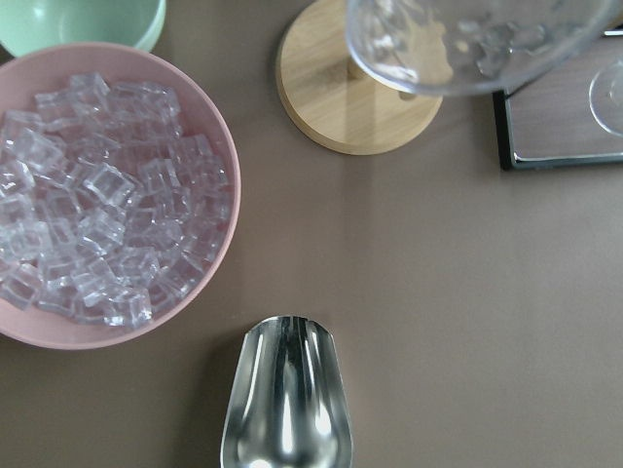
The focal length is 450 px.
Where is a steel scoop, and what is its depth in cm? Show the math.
Location: (286, 419)
Opposite edges: (232, 391), (344, 391)
Span in pixels = 344 - 232 = 112 px
True span ≈ 9.3 cm
Distance = focal length × true span / span in pixels = 450 × 9.3 / 112 = 37.4 cm
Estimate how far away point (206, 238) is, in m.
0.36
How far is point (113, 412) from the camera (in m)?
0.37
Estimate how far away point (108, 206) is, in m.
0.37
